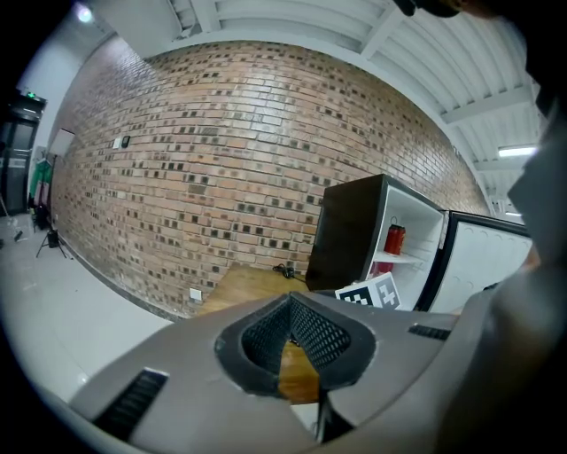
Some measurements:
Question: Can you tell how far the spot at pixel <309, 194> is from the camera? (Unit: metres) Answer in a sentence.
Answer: The camera sees the spot at pixel <309, 194> at a depth of 0.786 m.

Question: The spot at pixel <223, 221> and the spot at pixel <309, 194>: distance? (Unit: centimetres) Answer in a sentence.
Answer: The distance from the spot at pixel <223, 221> to the spot at pixel <309, 194> is 53.9 cm.

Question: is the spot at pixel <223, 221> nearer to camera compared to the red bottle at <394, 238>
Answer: no

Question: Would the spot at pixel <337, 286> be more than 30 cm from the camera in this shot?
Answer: yes

